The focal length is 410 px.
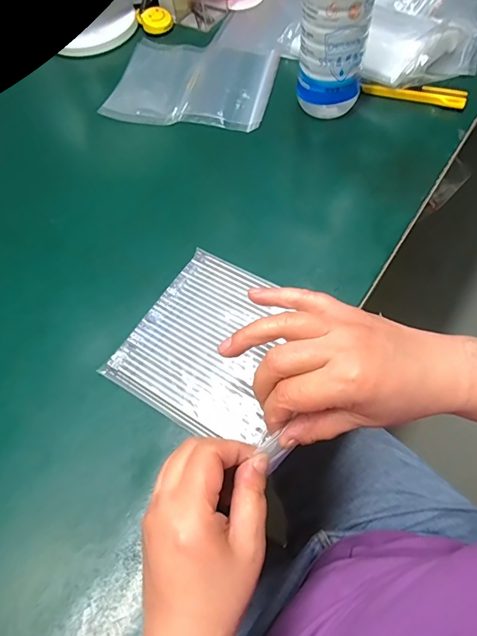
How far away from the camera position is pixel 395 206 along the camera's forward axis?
16.00 inches

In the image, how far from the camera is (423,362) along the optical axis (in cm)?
24.6

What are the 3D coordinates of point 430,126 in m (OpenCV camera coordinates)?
(0.218, -0.217, 0.462)

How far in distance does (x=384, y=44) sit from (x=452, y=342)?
396 millimetres

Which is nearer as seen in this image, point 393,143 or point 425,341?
point 425,341

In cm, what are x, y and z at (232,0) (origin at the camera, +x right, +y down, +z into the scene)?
(-0.9, -48.4, 62.1)

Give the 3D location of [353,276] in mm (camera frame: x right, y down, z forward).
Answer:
(105, -38, 374)

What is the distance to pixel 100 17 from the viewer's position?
1.983 feet

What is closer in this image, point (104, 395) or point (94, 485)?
point (94, 485)

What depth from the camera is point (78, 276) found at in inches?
15.51

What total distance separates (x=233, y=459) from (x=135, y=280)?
0.711 feet

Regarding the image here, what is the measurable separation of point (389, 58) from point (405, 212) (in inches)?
8.19

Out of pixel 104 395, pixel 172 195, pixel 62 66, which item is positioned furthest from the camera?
pixel 62 66

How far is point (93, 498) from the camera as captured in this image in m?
0.286

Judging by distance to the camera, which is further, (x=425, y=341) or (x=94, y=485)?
(x=94, y=485)

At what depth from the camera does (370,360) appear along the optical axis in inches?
9.04

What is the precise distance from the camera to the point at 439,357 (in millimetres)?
251

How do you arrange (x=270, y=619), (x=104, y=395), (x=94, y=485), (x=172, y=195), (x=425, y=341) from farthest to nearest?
1. (x=172, y=195)
2. (x=270, y=619)
3. (x=104, y=395)
4. (x=94, y=485)
5. (x=425, y=341)

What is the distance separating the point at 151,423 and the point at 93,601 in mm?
114

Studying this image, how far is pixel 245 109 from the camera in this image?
0.488m

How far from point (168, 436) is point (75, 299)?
0.539ft

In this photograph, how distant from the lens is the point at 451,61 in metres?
0.519

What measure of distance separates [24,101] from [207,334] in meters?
0.460
